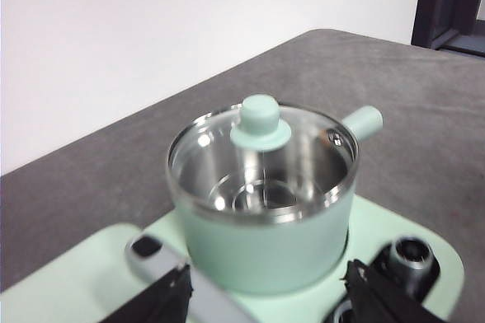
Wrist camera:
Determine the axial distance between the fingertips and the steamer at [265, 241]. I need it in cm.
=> About 13.0cm.
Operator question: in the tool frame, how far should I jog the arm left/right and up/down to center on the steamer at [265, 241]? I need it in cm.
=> 0.4cm left, 6.1cm down.
